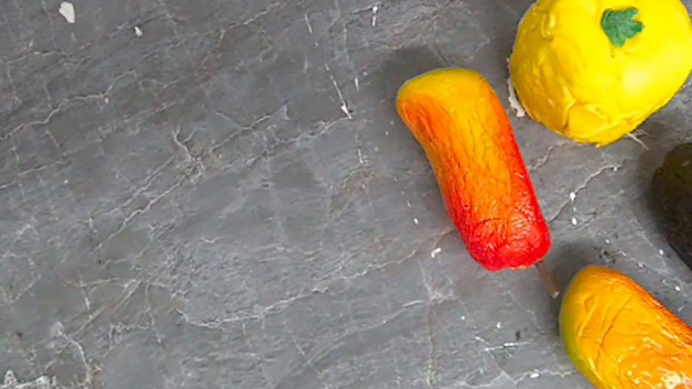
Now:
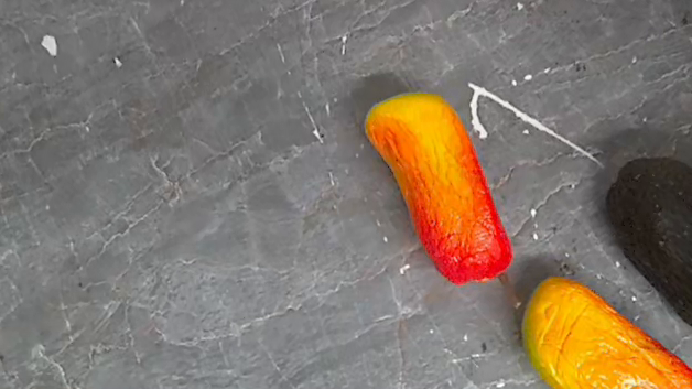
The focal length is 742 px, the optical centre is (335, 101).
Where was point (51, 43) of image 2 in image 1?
[68, 10]
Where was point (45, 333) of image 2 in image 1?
[64, 310]
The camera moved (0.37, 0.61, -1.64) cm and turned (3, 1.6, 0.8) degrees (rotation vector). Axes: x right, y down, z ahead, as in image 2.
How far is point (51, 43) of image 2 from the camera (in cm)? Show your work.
In image 1: (68, 10)
Lens distortion: small
With the camera's turn undone = (68, 10) rotated by (-3, -1.6, -0.8) degrees = (45, 52)
Parallax in y = 52 - 43 = 9 px, too small to triangulate
Estimated depth ~ 35.4 cm
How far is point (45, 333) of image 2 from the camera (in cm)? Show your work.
In image 1: (64, 310)
Lens distortion: small, but non-square pixels can throw off triangulation
Estimated depth ~ 31.5 cm
